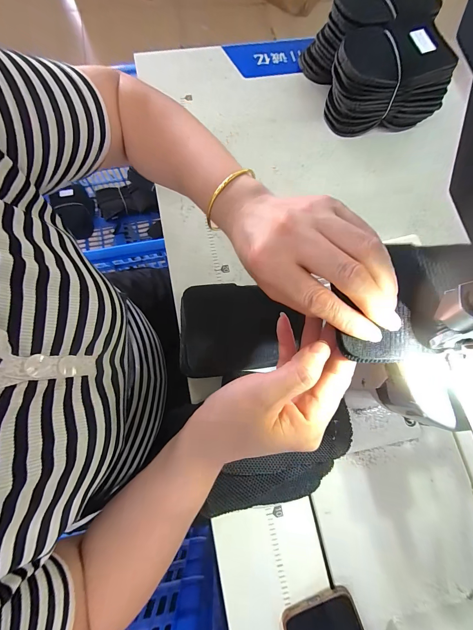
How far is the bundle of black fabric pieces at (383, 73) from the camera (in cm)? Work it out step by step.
Edges: (331, 73), (453, 73)
Physical size ≈ 18.1 cm
Size in the image = 453 - 331 = 122 px
Focal length ≈ 280 px
Distance = focal length * physical size / size in the image = 280 * 18.1 / 122 = 41.5 cm
